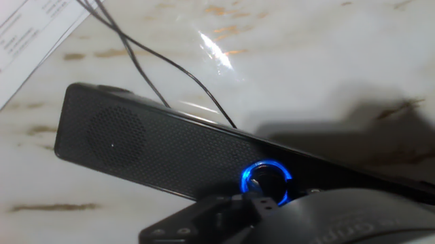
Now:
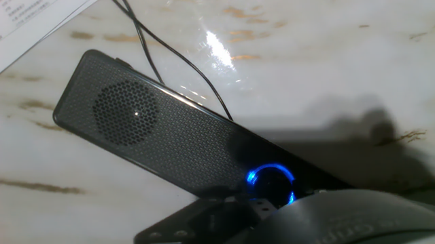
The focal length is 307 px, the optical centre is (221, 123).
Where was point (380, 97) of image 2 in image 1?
[373, 70]
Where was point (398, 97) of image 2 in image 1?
[392, 68]
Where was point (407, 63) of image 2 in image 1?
[396, 32]
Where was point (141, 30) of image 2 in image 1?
[128, 42]
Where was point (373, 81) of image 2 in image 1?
[364, 56]
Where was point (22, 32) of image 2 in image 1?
[18, 63]
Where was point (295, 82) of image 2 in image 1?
[286, 69]
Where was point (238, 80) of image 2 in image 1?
[229, 76]
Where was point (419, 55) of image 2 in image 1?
[407, 22]
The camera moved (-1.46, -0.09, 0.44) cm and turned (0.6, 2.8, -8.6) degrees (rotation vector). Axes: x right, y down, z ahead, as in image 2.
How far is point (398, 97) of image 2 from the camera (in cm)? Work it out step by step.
Match in image 1: (392, 68)
Lens distortion: small
With the camera's turn undone = (392, 68) rotated by (-0.6, -2.8, 8.6) degrees = (378, 97)
Shift in x = 378 - 398 = -20 px
Pixels from centre = 378 - 221 = 157 px
Depth = (focal length * move right - pixels from centre * move ahead) / shift = (307 * (-1.46) - 157 * 0.44) / (-20) = (-448.22 - 69.08) / (-20) = -517.3 / (-20) = 25.9 cm
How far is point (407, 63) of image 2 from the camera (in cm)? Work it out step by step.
Match in image 1: (396, 32)
Lens distortion: small
With the camera's turn undone = (396, 32) rotated by (-0.6, -2.8, 8.6) degrees = (387, 63)
Shift in x = 387 - 407 = -20 px
Pixels from centre = 387 - 221 = 166 px
Depth = (focal length * move right - pixels from centre * move ahead) / shift = (307 * (-1.46) - 166 * 0.44) / (-20) = (-448.22 - 73.04) / (-20) = -521.26 / (-20) = 26.1 cm
